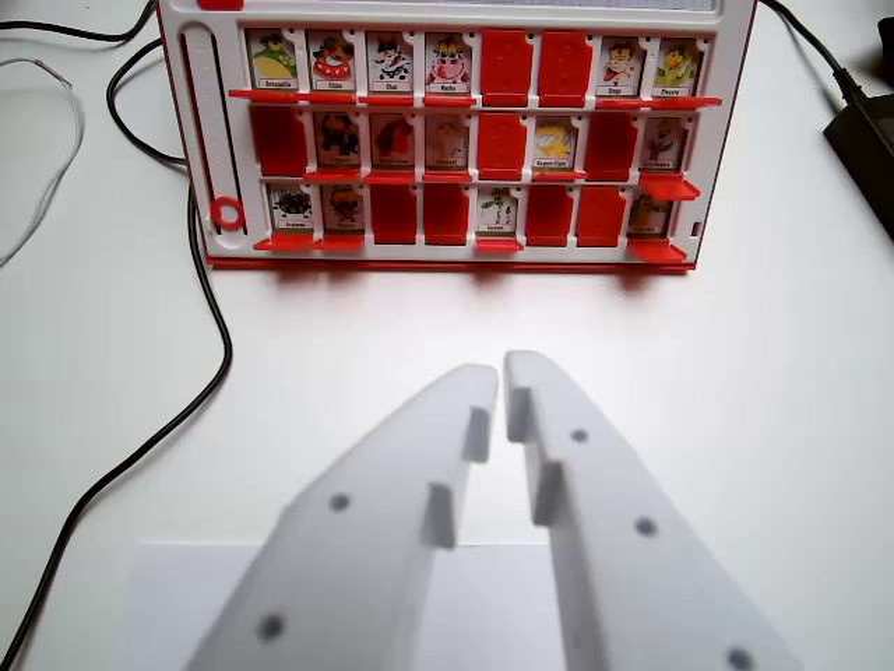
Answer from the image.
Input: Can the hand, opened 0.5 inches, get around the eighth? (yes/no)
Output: no
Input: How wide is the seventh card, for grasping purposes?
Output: I'd say 0.9 inches.
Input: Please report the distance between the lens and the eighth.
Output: Roughly 10.4 inches from the viewpoint.
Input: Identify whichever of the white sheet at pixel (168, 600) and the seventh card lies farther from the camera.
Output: Farther: the seventh card
